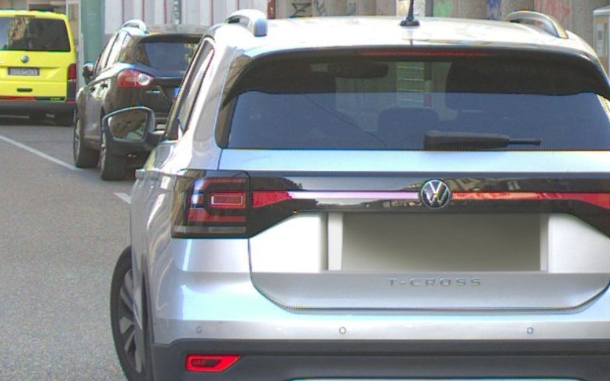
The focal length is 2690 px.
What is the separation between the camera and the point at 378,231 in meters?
8.04

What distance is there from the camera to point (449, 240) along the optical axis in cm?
805

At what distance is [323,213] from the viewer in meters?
7.98

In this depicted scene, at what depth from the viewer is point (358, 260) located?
802 cm

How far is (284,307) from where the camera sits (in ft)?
26.3

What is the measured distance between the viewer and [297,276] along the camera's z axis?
315 inches

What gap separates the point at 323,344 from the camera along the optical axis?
26.1ft
